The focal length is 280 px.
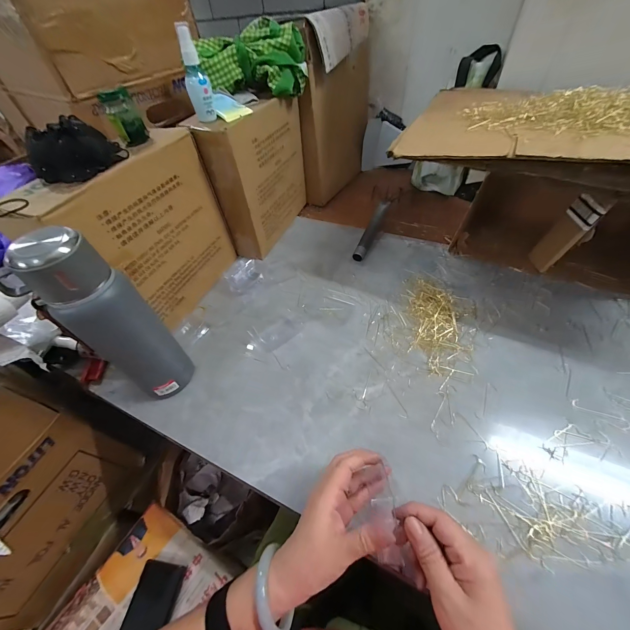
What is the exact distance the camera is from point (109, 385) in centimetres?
47.8

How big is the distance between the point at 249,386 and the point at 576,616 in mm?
449

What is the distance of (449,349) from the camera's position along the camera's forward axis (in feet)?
1.53

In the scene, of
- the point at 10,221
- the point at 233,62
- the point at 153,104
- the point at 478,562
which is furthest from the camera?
the point at 153,104

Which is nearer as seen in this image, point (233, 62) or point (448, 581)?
point (448, 581)

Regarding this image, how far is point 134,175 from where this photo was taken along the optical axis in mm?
411

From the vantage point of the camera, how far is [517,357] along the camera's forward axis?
455 mm

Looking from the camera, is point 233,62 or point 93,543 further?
point 93,543

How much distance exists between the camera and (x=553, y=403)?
15.92 inches

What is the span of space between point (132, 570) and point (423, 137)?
94.8 cm

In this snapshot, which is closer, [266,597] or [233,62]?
[266,597]

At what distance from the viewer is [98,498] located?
1.897 ft

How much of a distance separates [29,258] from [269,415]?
1.086 feet

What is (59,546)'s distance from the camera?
525 mm

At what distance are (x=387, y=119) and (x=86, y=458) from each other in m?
1.14

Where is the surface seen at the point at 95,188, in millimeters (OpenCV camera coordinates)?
(-289, -166, 366)

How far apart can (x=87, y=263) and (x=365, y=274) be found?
1.549 ft

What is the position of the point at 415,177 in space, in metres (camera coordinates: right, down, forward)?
(0.298, -0.405, 0.822)

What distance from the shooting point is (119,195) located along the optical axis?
0.40 m

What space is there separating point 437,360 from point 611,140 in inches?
14.56

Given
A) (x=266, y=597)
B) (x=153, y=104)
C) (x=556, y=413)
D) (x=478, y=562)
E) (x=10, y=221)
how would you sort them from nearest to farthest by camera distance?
(x=478, y=562)
(x=266, y=597)
(x=10, y=221)
(x=556, y=413)
(x=153, y=104)

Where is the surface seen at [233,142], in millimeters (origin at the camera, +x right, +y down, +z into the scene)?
(-143, -301, 486)

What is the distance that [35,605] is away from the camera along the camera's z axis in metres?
0.53
